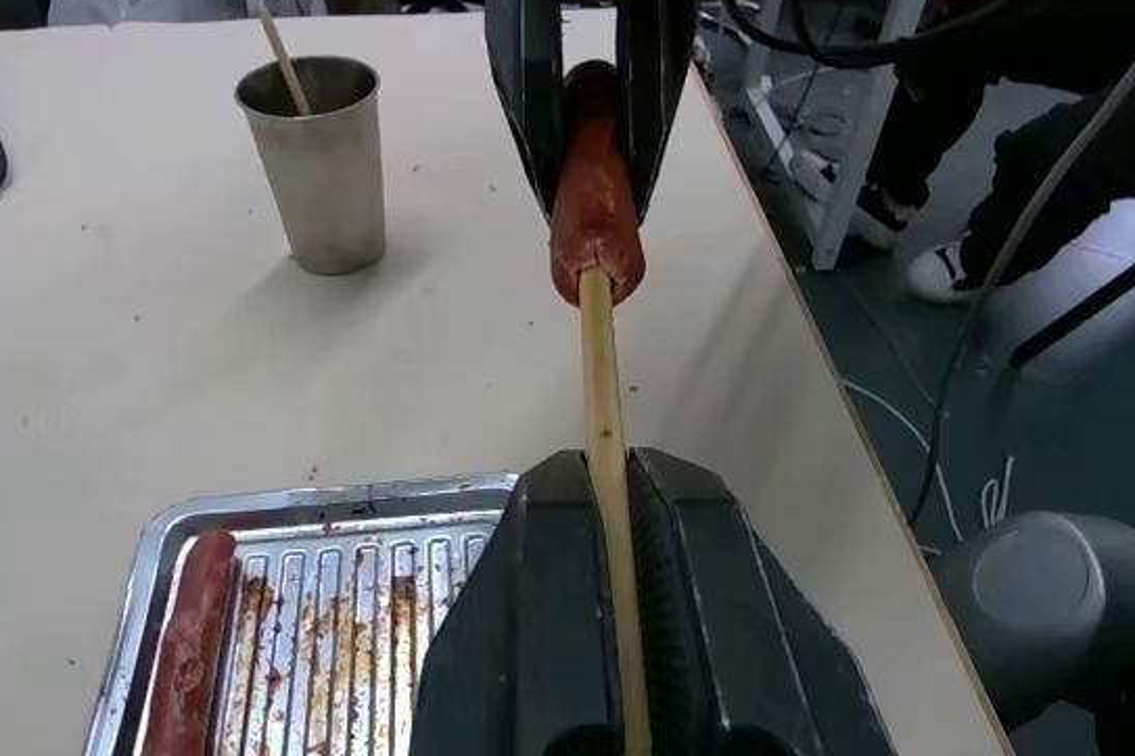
### Please tell me how long the cup is. I need it in inches. Return JSON.
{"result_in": 4}

### Width of the cup please. I need it in inches. Return JSON.
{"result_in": 2}

